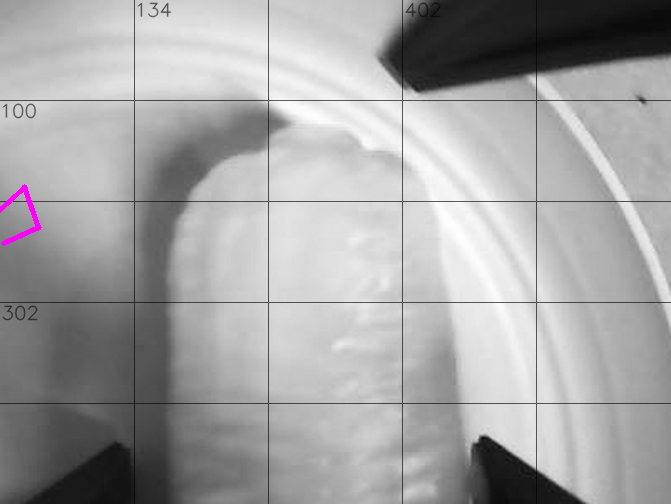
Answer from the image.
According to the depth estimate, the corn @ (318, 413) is 10 cm from the camera.
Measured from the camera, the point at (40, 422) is 13 cm away.
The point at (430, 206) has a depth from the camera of 12 cm.
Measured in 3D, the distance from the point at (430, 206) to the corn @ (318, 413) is 4 cm.
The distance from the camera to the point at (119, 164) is 14 cm.
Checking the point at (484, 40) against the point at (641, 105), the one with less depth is the point at (484, 40).
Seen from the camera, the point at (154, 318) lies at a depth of 14 cm.
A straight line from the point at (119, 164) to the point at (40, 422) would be 5 cm long.
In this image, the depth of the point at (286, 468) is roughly 10 cm.
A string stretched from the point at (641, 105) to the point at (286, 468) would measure 27 cm.
